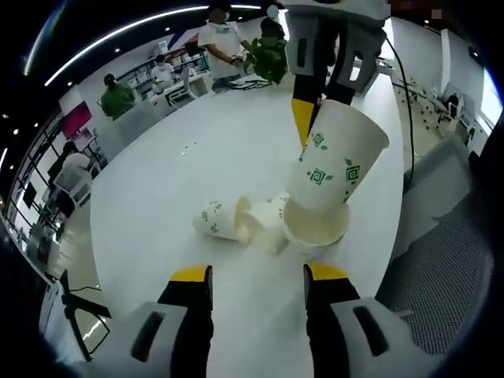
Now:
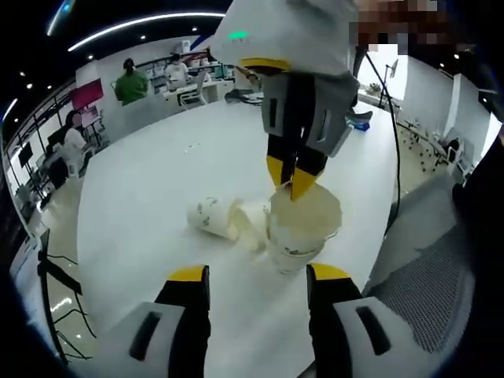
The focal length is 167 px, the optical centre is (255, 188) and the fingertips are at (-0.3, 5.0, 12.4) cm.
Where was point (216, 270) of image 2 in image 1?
[231, 274]
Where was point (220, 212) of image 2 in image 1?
[225, 215]
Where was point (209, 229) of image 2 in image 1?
[218, 235]
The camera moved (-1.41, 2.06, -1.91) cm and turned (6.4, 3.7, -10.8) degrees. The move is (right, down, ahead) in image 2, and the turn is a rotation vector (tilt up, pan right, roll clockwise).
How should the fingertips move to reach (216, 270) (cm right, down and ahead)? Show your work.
Match in image 1: (231, 274)
Lens distortion: noticeable, but triangulation still works here
Without the rotation = (231, 274) rotated by (-6.4, -3.7, 10.8) degrees = (199, 293)
Shift in y = 293 - 270 = 23 px
Pixels from centre = 293 - 188 = 105 px
Depth = (focal length · move down - pixels from centre · move ahead) / shift = (167 · 2.06 - 105 · (-1.91)) / 23 = (344.02 - (-200.55)) / 23 = 544.57 / 23 = 23.7 cm
Right of the camera ≈ -6.3 cm
Down from the camera ≈ 13.1 cm
Offset = (right, down, depth) - fingertips = (-6.3, 13.1, 23.7) - (-0.3, 5.0, 12.4) = (-6.0, 8.1, 11.3) cm
Would closing now pinch that exact spot? no
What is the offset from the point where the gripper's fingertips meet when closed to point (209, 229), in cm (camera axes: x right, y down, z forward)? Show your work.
Match in image 1: (218, 235)
Lens distortion: small
Without the rotation = (218, 235) rotated by (-6.4, -3.7, 10.8) degrees = (194, 247)
Shift in y = 247 - 229 = 18 px
Pixels from centre = 247 - 188 = 59 px
Depth = (focal length · move down - pixels from centre · move ahead) / shift = (167 · 2.06 - 59 · (-1.91)) / 18 = (344.02 - (-112.69)) / 18 = 456.71 / 18 = 25.4 cm
Right of the camera ≈ -7.3 cm
Down from the camera ≈ 6.6 cm
Offset = (right, down, depth) - fingertips = (-7.3, 6.6, 25.4) - (-0.3, 5.0, 12.4) = (-7.0, 1.6, 13.0) cm
Would closing now pinch that exact spot? no
